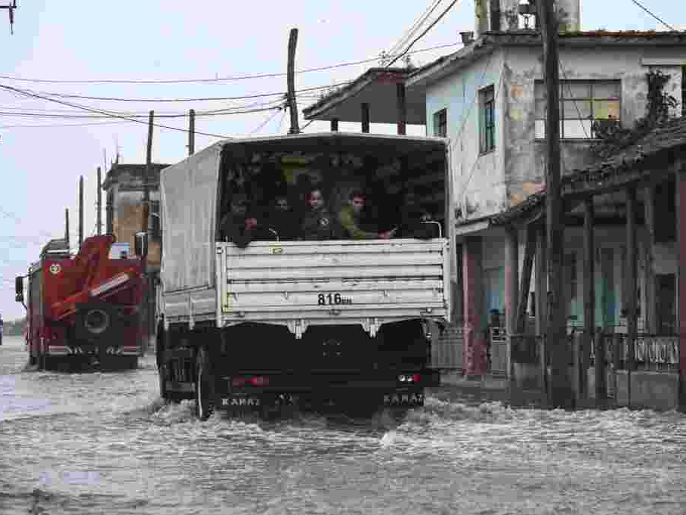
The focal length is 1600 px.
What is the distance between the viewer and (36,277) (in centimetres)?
4647

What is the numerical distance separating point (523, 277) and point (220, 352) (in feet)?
38.6

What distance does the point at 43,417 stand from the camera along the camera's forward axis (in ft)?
77.8

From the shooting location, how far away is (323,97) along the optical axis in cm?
4547

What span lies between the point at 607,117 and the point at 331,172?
598 inches

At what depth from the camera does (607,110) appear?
115 feet

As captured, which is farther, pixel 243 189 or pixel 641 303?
pixel 641 303

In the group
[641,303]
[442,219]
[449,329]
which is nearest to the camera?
[442,219]

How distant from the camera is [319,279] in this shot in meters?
19.8

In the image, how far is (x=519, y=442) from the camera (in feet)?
56.8

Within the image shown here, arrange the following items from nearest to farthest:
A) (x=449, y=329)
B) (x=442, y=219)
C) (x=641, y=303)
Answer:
(x=442, y=219), (x=641, y=303), (x=449, y=329)

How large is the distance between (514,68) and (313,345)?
52.9 ft

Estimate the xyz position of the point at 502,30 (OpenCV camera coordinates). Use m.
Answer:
(3.68, -5.22, 36.85)

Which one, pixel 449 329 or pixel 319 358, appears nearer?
pixel 319 358

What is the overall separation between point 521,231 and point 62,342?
1389cm

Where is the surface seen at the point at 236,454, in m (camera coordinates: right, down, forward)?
(-1.08, 2.00, 16.34)

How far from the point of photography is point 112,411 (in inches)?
991

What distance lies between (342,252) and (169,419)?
399 centimetres

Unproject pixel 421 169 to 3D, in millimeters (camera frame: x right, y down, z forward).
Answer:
(1040, -1166, 21290)

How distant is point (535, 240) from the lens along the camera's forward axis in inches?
1221

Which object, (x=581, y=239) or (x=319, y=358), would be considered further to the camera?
(x=581, y=239)

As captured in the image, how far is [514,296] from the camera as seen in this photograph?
110 feet

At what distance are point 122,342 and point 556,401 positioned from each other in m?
21.7
